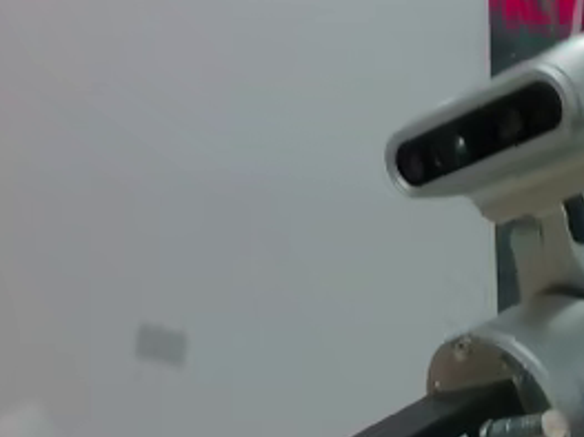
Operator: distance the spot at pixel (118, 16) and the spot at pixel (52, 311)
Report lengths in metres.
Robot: 0.180
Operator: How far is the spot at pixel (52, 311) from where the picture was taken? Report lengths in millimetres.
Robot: 816
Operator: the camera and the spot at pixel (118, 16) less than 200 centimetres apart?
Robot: yes
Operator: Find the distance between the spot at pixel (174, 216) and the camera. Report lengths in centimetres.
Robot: 80.8
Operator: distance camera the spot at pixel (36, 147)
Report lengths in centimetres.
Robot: 82.3
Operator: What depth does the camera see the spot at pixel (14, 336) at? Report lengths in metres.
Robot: 0.819
